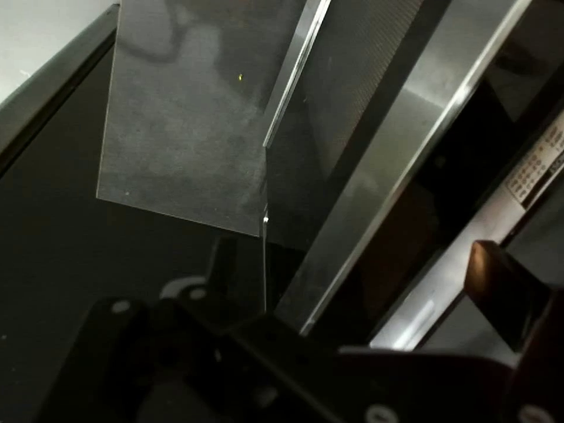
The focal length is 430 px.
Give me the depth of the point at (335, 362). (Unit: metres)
0.084 metres
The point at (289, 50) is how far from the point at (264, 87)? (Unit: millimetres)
51 millimetres
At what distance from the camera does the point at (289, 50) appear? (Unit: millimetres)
415 millimetres
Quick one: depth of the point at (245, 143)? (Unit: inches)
19.4 inches
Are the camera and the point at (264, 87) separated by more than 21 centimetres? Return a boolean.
True
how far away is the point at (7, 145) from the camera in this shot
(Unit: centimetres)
55.0 centimetres
